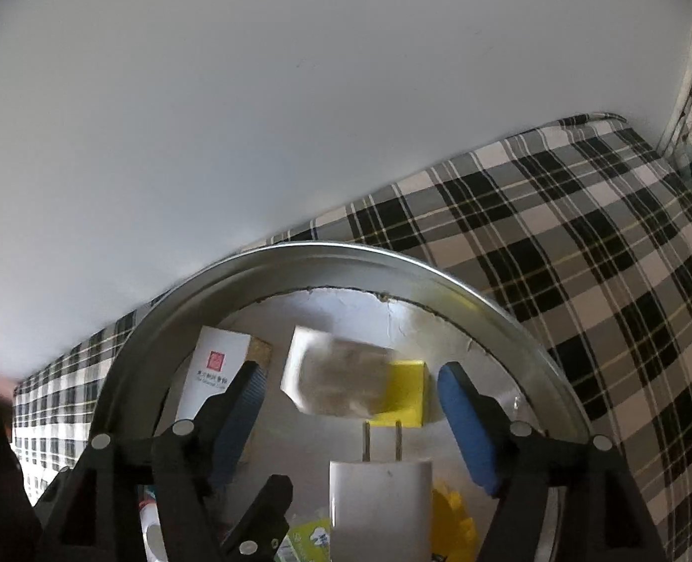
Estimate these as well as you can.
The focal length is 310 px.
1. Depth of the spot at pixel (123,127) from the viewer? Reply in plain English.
The distance between the lens and the spot at pixel (123,127) is 13.1 cm.
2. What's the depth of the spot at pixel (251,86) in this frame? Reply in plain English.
The distance from the camera to the spot at pixel (251,86) is 14.1 cm.
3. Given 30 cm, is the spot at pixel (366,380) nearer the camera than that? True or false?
true
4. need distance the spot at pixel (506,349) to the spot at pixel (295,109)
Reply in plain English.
Straight-line distance, the spot at pixel (506,349) to the spot at pixel (295,109): 17.0 cm.
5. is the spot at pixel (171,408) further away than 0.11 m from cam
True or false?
true
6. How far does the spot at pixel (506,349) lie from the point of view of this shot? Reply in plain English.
From the lens, the spot at pixel (506,349) is about 11.6 cm away.
